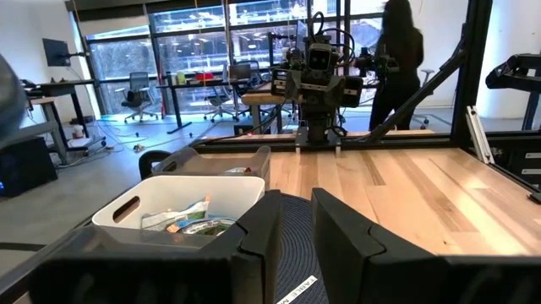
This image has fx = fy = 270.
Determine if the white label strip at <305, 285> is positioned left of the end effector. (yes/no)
no
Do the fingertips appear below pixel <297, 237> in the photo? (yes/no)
no
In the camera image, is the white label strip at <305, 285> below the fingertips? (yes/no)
yes
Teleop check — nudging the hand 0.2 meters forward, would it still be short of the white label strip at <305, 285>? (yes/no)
no
